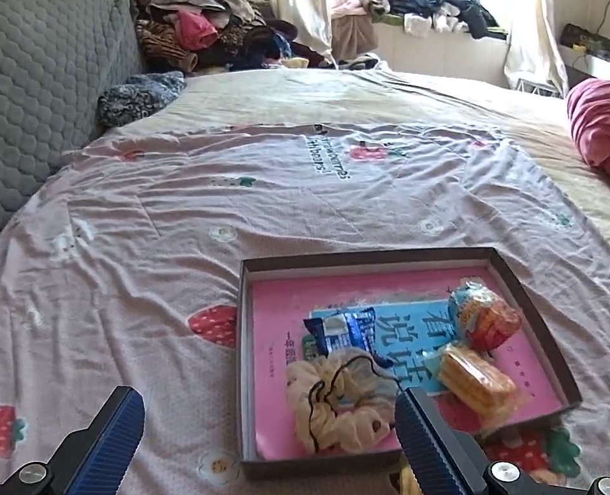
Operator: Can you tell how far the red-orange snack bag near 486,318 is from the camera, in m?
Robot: It's roughly 0.331 m from the lens.
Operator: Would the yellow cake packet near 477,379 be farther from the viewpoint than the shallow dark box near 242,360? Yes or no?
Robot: no
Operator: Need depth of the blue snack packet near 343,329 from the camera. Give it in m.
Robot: Approximately 0.346 m.
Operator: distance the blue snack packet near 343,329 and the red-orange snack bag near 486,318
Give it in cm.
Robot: 13.5 cm
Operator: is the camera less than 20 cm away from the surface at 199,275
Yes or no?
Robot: no
